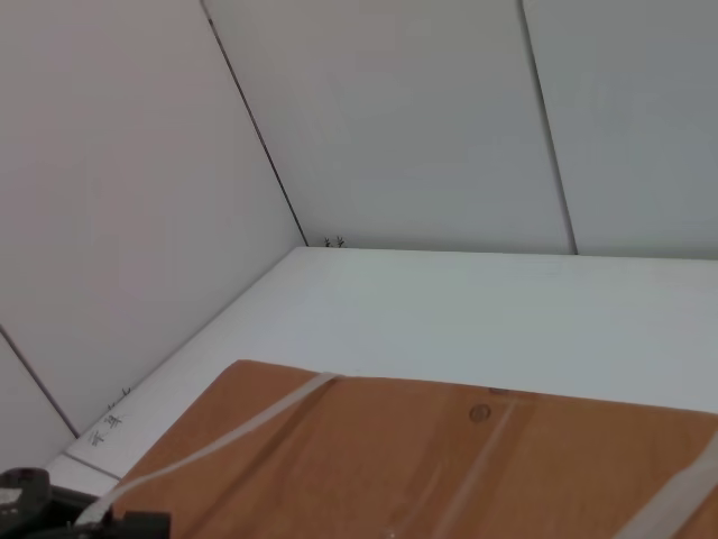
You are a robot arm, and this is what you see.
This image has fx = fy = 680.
| the white strap at pixel (226, 439) depth | 25.9 inches. |
| the box at pixel (449, 465) distance to camera | 20.8 inches. |
| the table at pixel (471, 309) depth estimate | 29.2 inches. |
| more remote of the point at (700, 335) and the point at (113, 23) | The point at (113, 23). |
| the point at (134, 71) observed depth | 33.4 inches. |
